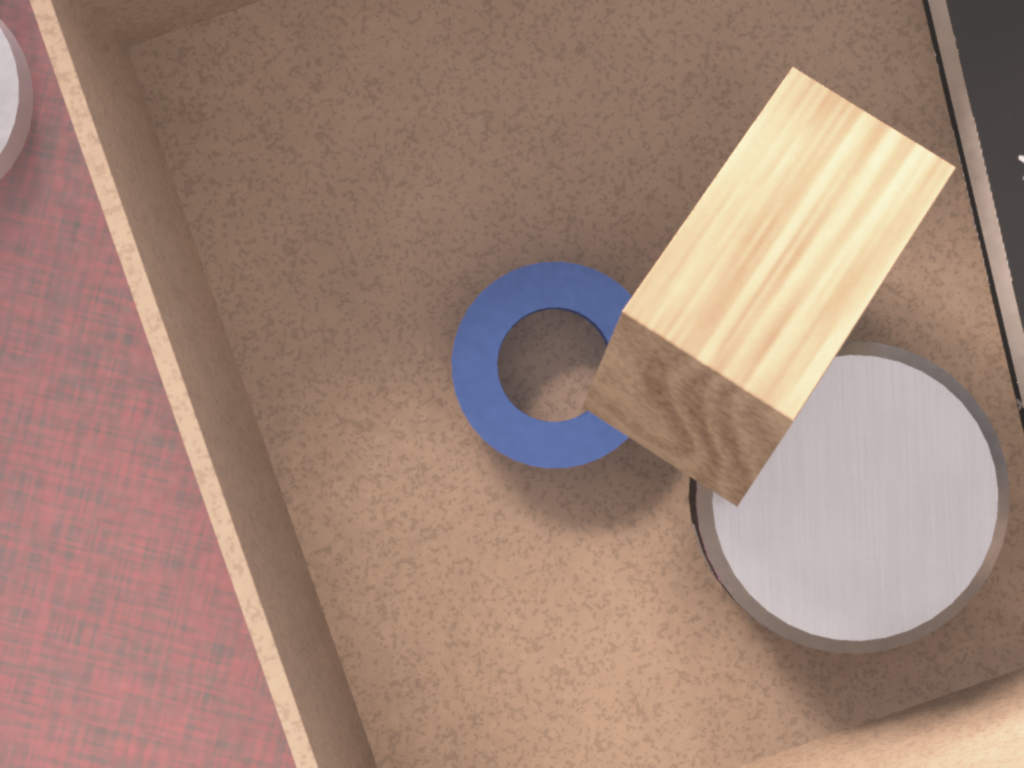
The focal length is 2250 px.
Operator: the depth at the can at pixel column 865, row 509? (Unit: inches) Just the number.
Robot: 23.8
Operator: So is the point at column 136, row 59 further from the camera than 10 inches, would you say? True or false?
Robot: True.
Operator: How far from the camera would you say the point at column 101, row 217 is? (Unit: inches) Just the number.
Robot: 25.3
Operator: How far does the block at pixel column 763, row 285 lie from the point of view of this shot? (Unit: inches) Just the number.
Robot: 21.3
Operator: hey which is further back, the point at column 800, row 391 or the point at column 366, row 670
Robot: point at column 366, row 670
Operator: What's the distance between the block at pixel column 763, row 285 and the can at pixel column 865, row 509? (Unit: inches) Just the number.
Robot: 3.6
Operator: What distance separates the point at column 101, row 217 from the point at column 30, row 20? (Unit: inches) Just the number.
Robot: 2.4
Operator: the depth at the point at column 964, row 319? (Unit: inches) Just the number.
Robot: 25.2
